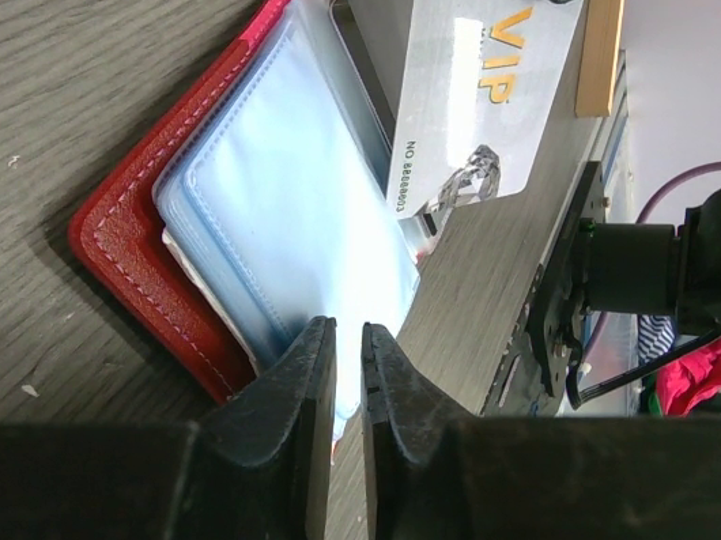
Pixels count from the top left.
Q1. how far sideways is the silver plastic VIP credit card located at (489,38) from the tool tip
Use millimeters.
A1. My estimate is 37mm right.

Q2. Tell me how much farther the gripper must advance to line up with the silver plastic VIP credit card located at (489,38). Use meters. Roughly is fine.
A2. Around 0.06m forward.

